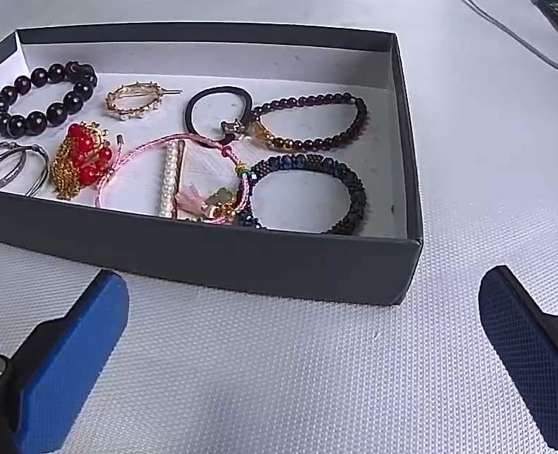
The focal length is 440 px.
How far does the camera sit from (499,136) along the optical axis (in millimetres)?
239

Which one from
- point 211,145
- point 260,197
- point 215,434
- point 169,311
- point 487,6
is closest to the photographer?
point 215,434

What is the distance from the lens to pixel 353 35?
249 millimetres

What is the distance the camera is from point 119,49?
279 mm

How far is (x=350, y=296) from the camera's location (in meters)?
0.165

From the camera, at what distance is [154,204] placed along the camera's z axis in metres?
0.206

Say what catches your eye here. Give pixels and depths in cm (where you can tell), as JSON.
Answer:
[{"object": "gold hair clip", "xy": [136, 100], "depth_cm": 26.6}, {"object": "grey cable", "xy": [522, 42]}, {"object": "dark grey shallow box", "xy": [163, 250], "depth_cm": 16.2}, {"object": "pearl bar", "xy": [171, 178], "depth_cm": 21.3}, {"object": "black hair tie", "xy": [220, 109]}, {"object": "black bead bracelet", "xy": [43, 98]}]

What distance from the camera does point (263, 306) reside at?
6.75 inches

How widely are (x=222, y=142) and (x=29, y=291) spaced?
0.126 meters

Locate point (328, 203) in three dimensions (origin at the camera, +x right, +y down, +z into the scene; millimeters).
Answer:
(23, -11, 204)

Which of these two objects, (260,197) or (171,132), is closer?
(260,197)

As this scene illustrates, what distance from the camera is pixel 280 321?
0.549 ft

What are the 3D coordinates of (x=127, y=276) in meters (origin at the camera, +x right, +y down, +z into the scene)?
(-0.065, 0.023, 0.181)

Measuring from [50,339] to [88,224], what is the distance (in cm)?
8.7

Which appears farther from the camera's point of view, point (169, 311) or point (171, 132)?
point (171, 132)

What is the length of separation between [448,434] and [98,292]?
12.0 centimetres

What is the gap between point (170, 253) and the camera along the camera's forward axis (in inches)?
6.37

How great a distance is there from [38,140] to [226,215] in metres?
0.145
